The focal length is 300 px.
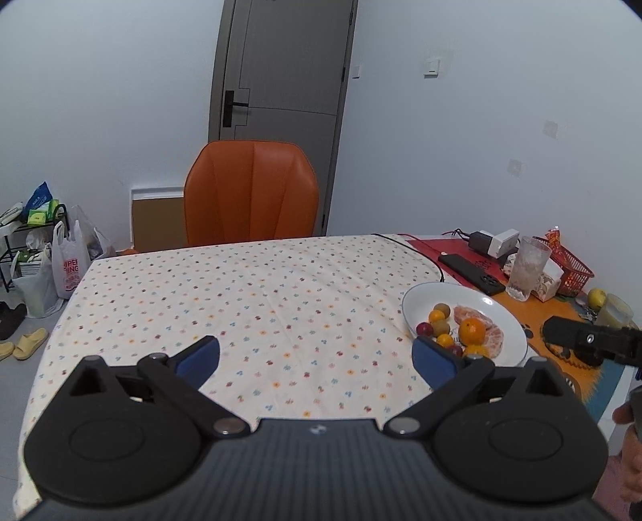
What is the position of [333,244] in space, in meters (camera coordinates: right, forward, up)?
(0.034, 0.644, 0.051)

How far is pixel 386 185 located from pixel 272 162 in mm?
735

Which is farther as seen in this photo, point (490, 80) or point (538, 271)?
point (490, 80)

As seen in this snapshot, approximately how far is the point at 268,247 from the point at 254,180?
53.5 centimetres

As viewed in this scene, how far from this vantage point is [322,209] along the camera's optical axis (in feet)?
7.109

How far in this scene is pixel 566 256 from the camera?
645 mm

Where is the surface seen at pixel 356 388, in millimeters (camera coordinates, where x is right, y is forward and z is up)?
(43, 312, -134)

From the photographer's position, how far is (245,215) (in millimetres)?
1059

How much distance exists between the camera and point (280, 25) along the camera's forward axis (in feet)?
4.546

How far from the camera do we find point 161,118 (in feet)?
4.712

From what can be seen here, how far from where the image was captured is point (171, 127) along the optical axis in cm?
149.0

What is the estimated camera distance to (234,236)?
106.2 centimetres

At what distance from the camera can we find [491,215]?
37.16 inches

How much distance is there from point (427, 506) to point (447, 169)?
128.2cm

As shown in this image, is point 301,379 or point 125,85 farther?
point 125,85

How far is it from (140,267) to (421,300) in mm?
482

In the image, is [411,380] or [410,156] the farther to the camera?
[410,156]

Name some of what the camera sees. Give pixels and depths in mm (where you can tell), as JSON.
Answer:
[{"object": "red basket", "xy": [570, 273], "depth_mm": 533}, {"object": "plum", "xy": [424, 329]}, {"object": "plate", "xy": [484, 299], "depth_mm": 443}, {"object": "orange chair", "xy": [251, 192], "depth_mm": 1044}]
